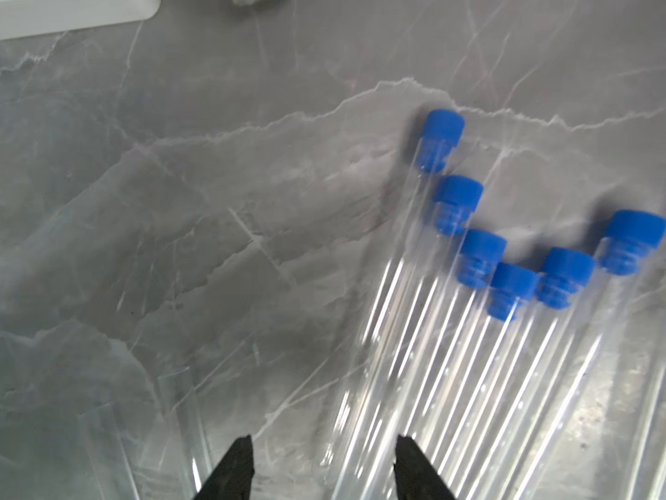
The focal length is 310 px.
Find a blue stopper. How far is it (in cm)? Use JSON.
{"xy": [482, 248], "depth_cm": 11.9}
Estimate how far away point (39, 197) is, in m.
0.182
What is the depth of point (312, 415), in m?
0.148
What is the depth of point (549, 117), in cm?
12.4
